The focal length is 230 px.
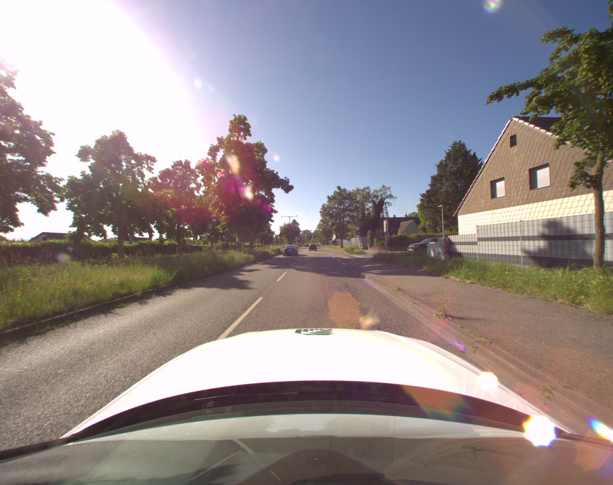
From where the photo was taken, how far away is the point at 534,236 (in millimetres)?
8920

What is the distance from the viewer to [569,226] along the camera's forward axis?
7716mm

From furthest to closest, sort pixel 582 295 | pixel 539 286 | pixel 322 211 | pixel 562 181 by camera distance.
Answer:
pixel 322 211 → pixel 562 181 → pixel 539 286 → pixel 582 295

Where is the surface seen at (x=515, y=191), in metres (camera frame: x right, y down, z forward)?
(11.46, -2.71, 12.82)

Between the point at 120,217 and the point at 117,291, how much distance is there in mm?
23142

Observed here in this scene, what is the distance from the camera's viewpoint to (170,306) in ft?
20.2

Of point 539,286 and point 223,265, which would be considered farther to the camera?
point 223,265

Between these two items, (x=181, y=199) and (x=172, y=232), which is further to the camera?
(x=181, y=199)

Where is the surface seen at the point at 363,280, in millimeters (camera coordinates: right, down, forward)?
(2209, 1598, 9548)

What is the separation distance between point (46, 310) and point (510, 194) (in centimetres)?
1932

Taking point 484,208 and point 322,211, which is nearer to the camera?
point 484,208

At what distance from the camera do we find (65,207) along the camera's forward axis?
2323 centimetres

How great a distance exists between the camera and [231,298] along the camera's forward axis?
22.2 feet

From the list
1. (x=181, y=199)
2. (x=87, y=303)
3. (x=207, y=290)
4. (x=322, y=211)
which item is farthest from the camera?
(x=322, y=211)

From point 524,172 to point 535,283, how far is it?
10.5 m

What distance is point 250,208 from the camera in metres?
21.8

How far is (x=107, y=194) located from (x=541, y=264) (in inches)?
1368

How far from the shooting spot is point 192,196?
123 ft

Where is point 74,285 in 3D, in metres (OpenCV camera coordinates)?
(-6.34, 1.18, 6.15)

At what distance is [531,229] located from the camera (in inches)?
356

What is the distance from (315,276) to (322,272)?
44.8 inches

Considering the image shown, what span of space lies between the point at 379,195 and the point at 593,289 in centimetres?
5196

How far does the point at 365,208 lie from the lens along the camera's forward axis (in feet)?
176
